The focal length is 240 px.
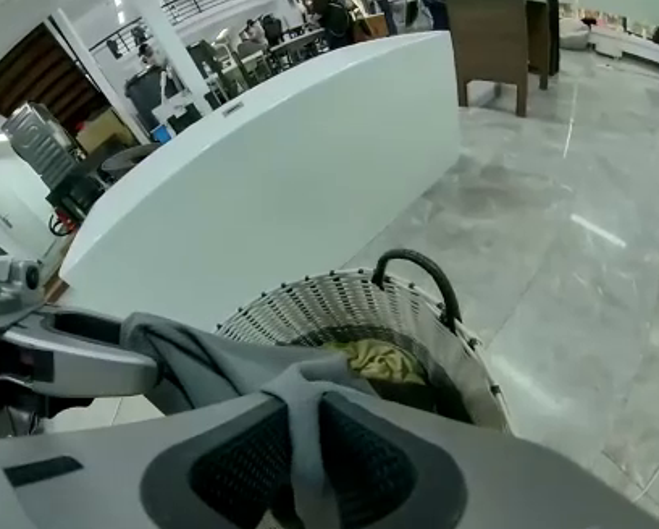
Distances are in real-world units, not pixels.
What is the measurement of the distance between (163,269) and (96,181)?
3138 mm

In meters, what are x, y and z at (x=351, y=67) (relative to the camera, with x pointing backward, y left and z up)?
(-0.549, -0.067, 0.514)

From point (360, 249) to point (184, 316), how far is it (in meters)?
0.62

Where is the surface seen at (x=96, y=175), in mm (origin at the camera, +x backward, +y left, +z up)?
(-2034, 2657, 1067)

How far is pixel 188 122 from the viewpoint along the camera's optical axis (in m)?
2.24

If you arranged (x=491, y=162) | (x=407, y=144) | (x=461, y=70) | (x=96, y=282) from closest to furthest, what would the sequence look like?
(x=96, y=282) → (x=407, y=144) → (x=491, y=162) → (x=461, y=70)

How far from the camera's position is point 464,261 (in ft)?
2.44

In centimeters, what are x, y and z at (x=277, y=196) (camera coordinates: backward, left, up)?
(-59.0, 12.8, 17.0)

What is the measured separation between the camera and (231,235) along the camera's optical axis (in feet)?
1.82

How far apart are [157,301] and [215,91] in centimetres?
325.9

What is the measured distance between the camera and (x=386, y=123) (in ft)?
2.32

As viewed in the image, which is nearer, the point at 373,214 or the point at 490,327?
the point at 490,327

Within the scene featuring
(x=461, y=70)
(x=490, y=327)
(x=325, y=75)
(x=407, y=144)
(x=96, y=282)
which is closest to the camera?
(x=96, y=282)

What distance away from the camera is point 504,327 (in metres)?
0.58

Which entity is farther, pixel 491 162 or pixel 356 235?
pixel 491 162

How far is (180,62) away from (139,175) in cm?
276.6

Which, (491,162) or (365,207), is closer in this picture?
(365,207)

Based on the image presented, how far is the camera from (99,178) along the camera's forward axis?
213.5 cm

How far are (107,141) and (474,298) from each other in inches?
129.88

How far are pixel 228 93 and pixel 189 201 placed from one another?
3181 millimetres

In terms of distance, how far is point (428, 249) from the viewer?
0.81 m

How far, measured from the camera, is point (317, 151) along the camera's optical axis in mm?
605

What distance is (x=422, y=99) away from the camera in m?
0.76
